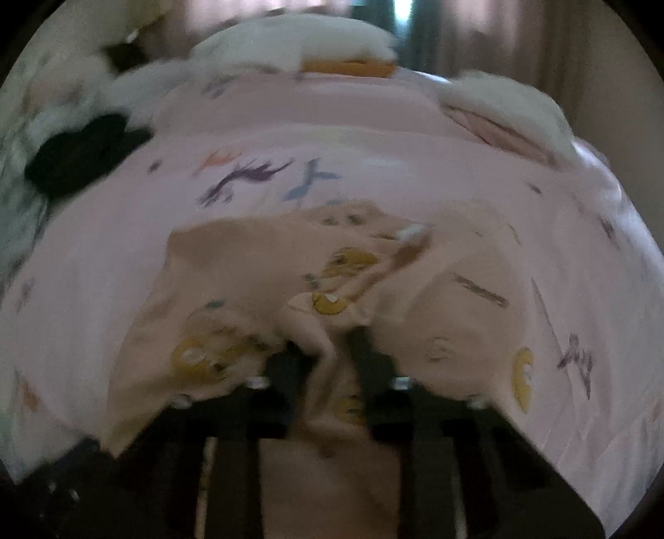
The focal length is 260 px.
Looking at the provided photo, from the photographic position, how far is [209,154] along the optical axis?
0.324 metres

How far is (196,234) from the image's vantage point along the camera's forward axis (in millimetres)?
154

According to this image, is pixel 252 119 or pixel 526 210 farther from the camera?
pixel 252 119

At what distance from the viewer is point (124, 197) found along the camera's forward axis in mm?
259

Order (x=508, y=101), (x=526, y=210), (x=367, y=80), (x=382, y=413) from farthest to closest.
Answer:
(x=367, y=80)
(x=508, y=101)
(x=526, y=210)
(x=382, y=413)

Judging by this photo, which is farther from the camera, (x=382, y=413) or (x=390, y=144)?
(x=390, y=144)

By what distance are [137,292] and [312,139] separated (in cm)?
30.6

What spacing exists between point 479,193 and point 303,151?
23.2 cm

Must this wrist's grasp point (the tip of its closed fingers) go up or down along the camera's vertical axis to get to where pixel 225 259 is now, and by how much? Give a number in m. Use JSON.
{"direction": "up", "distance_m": 0.044}

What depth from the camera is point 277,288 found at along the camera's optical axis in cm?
13.5

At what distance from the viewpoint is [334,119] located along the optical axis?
392 mm

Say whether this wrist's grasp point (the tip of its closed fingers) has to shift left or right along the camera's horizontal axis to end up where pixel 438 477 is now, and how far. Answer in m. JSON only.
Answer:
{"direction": "right", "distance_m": 0.023}

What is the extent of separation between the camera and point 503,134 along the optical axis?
1.048 feet

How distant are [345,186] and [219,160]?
0.621ft

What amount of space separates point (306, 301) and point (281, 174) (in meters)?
0.209

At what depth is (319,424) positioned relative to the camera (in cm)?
9.0

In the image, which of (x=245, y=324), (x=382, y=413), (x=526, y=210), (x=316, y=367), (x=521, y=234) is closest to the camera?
(x=382, y=413)

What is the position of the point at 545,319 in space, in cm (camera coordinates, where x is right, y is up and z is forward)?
(16.3, -3.7, 14.2)

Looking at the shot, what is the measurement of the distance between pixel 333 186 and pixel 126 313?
0.224 meters

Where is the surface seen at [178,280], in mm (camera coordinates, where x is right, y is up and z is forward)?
(-98, -5, 144)

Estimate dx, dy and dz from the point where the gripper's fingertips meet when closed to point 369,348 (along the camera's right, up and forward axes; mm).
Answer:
(14, 6, -31)

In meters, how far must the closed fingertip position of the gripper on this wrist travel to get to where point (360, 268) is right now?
0.044

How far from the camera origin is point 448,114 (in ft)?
1.214

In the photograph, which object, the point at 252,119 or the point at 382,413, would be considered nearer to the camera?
the point at 382,413

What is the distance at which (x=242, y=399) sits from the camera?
0.225 feet

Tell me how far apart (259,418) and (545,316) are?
0.662ft

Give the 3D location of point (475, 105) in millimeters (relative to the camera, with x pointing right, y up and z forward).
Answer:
(251, 291, 327)
